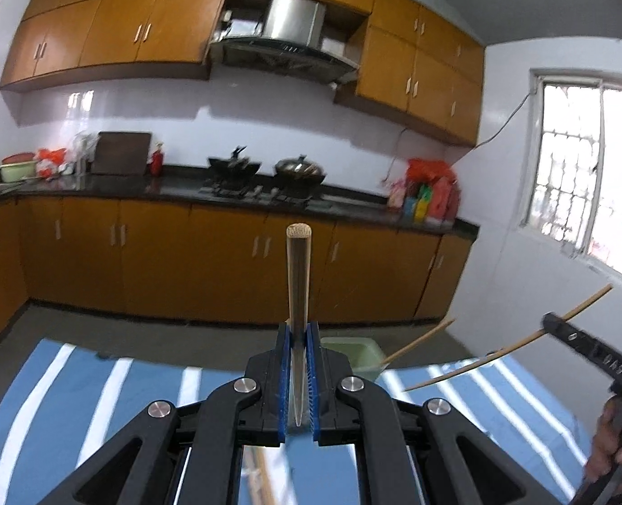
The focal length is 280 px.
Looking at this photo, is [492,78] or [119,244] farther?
[492,78]

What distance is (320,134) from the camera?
1.888 meters

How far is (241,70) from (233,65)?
2.75 inches

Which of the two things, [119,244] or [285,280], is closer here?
[119,244]

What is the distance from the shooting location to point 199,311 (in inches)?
58.11

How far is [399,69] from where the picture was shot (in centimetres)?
149.5

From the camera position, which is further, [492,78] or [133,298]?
[492,78]

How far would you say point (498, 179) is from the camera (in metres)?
1.684

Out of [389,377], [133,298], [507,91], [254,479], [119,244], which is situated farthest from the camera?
[507,91]

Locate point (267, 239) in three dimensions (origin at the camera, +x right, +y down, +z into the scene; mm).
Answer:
(-226, -67, 1443)

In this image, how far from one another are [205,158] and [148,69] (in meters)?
0.756

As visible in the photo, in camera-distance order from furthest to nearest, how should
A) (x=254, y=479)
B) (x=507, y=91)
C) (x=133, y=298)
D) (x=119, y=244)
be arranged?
(x=507, y=91) > (x=133, y=298) > (x=119, y=244) > (x=254, y=479)

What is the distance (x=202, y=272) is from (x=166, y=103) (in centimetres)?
118.7

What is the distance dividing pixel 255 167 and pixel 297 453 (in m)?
1.439

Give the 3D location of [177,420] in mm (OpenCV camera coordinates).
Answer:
(-36, 46, 59)

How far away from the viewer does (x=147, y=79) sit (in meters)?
1.384

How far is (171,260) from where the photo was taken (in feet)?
4.340

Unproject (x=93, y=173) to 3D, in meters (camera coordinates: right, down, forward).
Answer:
(-1.477, -0.558, 1.420)

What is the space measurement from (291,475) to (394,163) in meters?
2.228

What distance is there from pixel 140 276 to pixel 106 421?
1.207m

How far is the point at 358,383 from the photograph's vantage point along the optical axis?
0.249 ft

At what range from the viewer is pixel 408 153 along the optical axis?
7.002 feet

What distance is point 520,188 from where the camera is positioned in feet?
4.972
